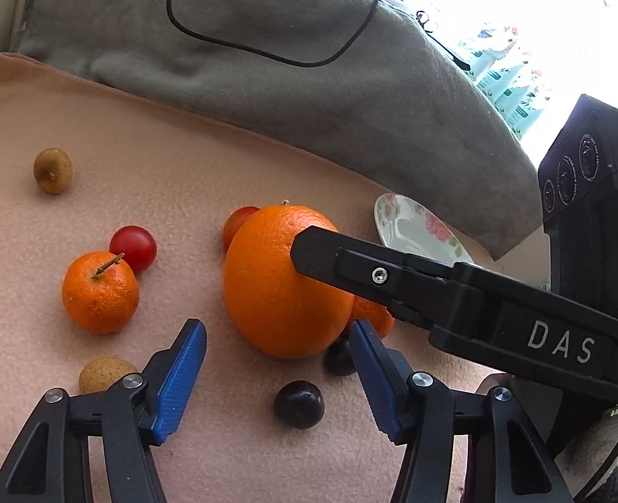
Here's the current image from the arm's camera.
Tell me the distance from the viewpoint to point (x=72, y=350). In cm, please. Approximately 8.9 centimeters.
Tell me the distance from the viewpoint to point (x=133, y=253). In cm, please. Approximately 12.1 centimeters.
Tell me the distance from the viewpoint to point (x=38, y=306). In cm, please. Approximately 8.7 centimeters.
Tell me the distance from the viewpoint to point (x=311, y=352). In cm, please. Approximately 13.0 centimeters.
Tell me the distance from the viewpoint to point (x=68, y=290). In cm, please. Approximately 8.6 centimeters.
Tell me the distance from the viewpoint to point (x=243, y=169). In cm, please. Approximately 23.1 centimeters.
